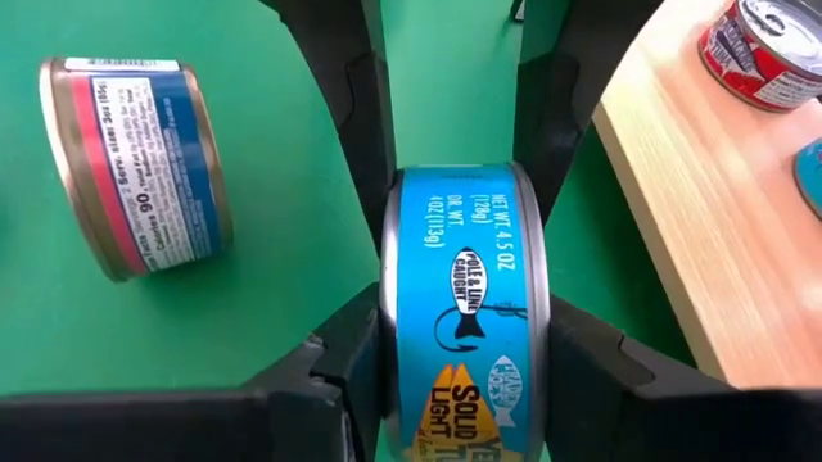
Operator: Suppose a leash fixed at the camera lets a toy go as far as the blue can @ x=469, y=308 at most. Could the toy get to the red-and-blue can @ x=135, y=167?
Robot: no
Operator: If the red-and-blue can @ x=135, y=167 were slid straight up to the top edge of the photo, would it still be in the left half?
Robot: yes
Operator: If the red-and-blue can @ x=135, y=167 were pushed a little toward the left edge of the frame, would it get farther from the centre?
Robot: yes
